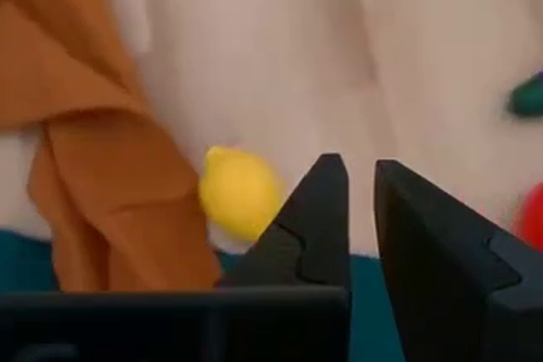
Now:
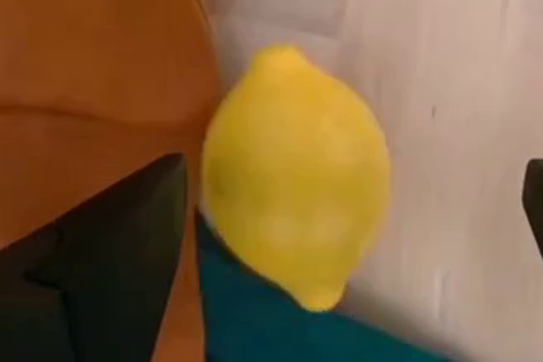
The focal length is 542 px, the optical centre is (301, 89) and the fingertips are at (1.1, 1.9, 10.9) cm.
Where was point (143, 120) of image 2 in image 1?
[172, 199]
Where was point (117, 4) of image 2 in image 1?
[147, 158]
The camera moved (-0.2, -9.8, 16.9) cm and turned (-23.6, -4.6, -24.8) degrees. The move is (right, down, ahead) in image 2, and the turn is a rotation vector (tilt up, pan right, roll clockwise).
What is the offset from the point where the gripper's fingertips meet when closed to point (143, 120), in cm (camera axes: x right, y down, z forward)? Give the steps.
In image 1: (172, 199)
Lens distortion: small
Corrected for the turn = (172, 199) rotated by (23.6, 4.6, 24.8) degrees = (228, -76)
Shift in y = -76 - 120 = -196 px
Pixels from centre = -76 - 89 = -165 px
Depth = (focal length * move down - pixels from centre * move ahead) / shift = (542 * (-9.8) - (-165) * 16.9) / (-196) = (-5311.6 - (-2788.5)) / (-196) = -2523.1 / (-196) = 12.9 cm
Right of the camera = (x - centre x) * depth / focal length = (143 - 301) * 12.9 / 542 = -3.8 cm
Down from the camera = (y - centre y) * depth / focal length = (120 - 89) * 12.9 / 542 = 0.7 cm
From the fingertips = (right, down, depth) - fingertips = (-3.8, 0.7, 12.9) - (1.1, 1.9, 10.9) = (-4.9, -1.2, 2.0) cm
If I closed now, would that point be between the fingertips? no
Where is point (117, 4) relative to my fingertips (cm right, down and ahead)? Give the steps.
In image 1: (147, 158)
Lens distortion: small
Corrected for the turn = (147, 158) rotated by (23.6, 4.6, 24.8) degrees = (219, -128)
Shift in y = -128 - 4 = -132 px
Pixels from centre = -128 - 89 = -217 px
Depth = (focal length * move down - pixels from centre * move ahead) / shift = (542 * (-9.8) - (-217) * 16.9) / (-132) = (-5311.6 - (-3667.3)) / (-132) = -1644.3 / (-132) = 12.5 cm
Right of the camera = (x - centre x) * depth / focal length = (117 - 301) * 12.5 / 542 = -4.2 cm
Down from the camera = (y - centre y) * depth / focal length = (4 - 89) * 12.5 / 542 = -2.0 cm
From the fingertips = (right, down, depth) - fingertips = (-4.2, -2.0, 12.5) - (1.1, 1.9, 10.9) = (-5.3, -3.9, 1.6) cm
If I closed now, would that point be between the fingertips? no
